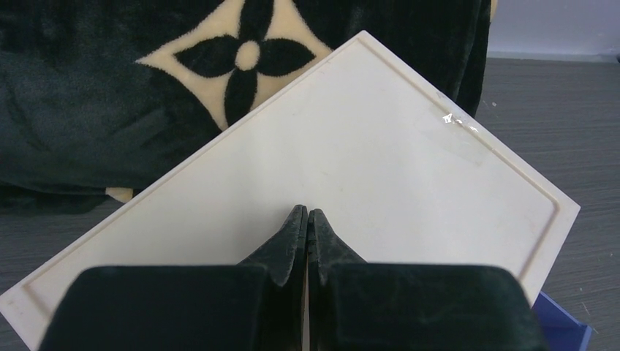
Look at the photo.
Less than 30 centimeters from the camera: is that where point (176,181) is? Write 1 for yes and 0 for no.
1
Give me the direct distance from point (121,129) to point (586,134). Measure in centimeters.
about 70.6 centimeters
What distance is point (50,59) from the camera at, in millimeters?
about 221 millimeters
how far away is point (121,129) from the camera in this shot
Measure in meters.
about 0.255 meters
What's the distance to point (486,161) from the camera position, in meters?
about 0.184 meters
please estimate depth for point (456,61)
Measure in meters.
about 0.301 meters
